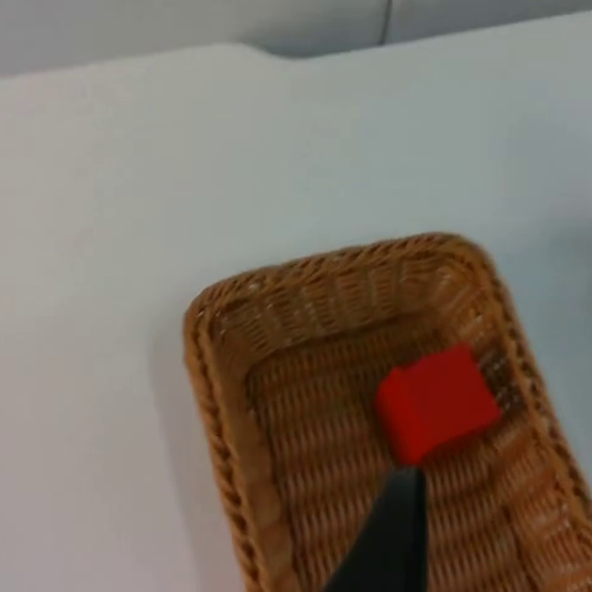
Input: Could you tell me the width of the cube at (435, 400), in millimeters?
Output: 65 mm
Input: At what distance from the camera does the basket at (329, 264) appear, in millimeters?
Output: 449 mm
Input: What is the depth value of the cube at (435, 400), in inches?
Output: 16.4 in
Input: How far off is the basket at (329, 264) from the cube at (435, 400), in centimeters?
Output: 10.3 cm
